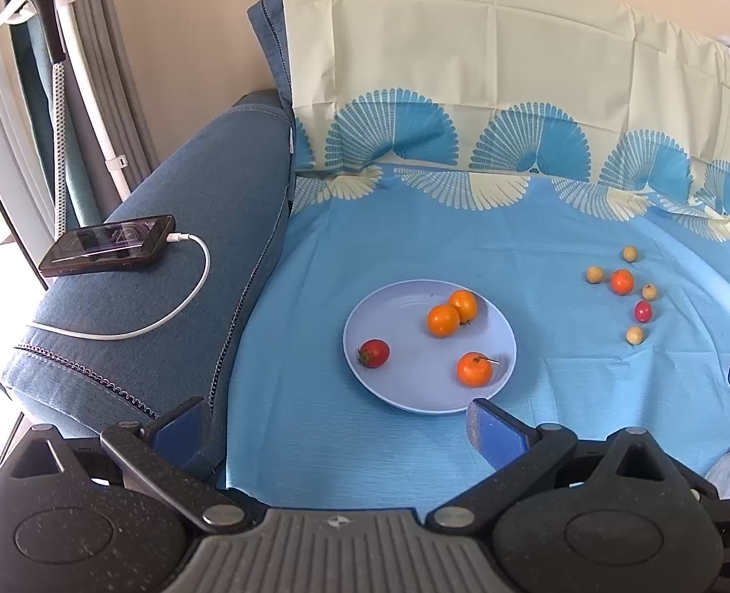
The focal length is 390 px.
Q: Depth difference? the red tomato near 373,352 vs. point 642,517. [inches] A rough figure will do.
A: 14 in.
Q: Of the blue sofa armrest near 184,249 and point 537,164, which lies nearer to the camera?
A: The blue sofa armrest near 184,249.
Q: Estimate the real-world distance between the red tomato near 373,352 and the blue sofa armrest near 184,249. [inches] A rough figure will do.
A: 9 in.
Q: Is the phone near 107,246 or is point 635,221 the farther one from the camera?
A: Point 635,221.
Q: How much farther off is point 271,299 than the pale blue plate near 405,392? [inches] A rough figure will do.
A: 3 in.
Q: How far would I have to move to get from the pale blue plate near 405,392 to the phone near 107,246 in a straight line? [inches] A rough figure will do.
A: 13 in.
Q: Looking at this photo, what's the depth of point 211,513? [inches] A rough figure will do.
A: 2 in.
Q: which one closer to camera, point 161,255 or point 544,24?
A: Point 161,255.
